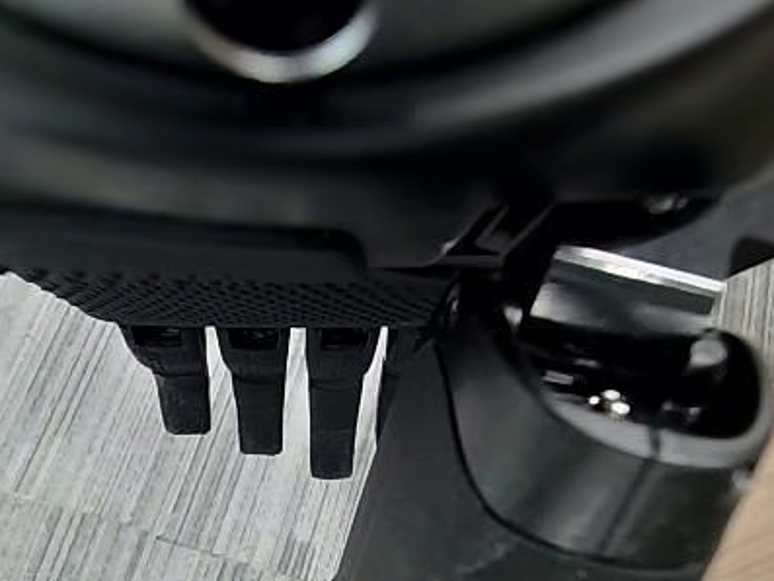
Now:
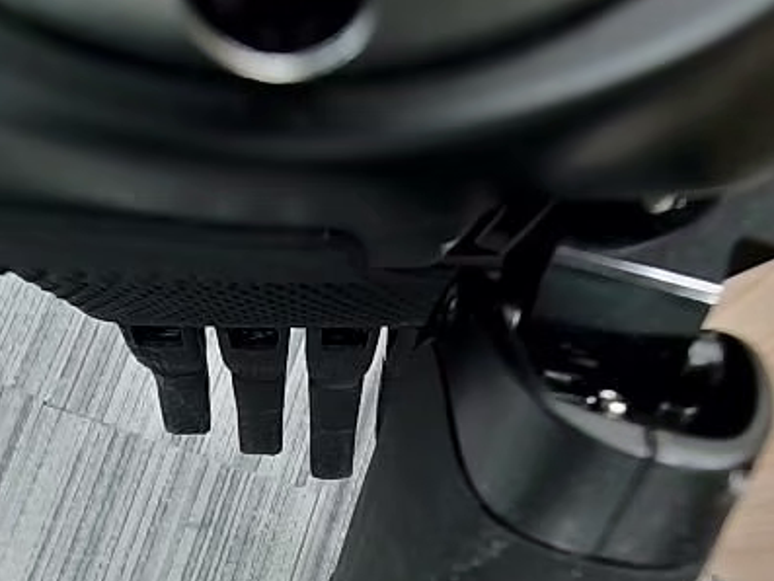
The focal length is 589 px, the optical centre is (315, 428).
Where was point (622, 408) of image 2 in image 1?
on the gripper
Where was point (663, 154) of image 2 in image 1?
on the gripper
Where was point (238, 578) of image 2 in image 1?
out of view
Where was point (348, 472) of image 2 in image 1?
on the gripper
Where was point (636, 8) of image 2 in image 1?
on the gripper
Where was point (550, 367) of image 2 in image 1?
on the gripper
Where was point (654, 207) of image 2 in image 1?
on the gripper
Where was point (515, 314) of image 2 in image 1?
on the gripper
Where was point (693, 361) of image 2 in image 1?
on the gripper
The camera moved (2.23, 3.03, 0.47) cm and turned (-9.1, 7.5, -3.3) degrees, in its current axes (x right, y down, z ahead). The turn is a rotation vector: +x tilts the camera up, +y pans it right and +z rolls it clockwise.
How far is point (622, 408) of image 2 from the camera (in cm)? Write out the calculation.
In image 1: it moves with the camera, so can't triangulate
Depth ≈ 6.1 cm
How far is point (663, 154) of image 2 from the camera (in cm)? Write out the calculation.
In image 1: it moves with the camera, so can't triangulate
Depth ≈ 4.9 cm
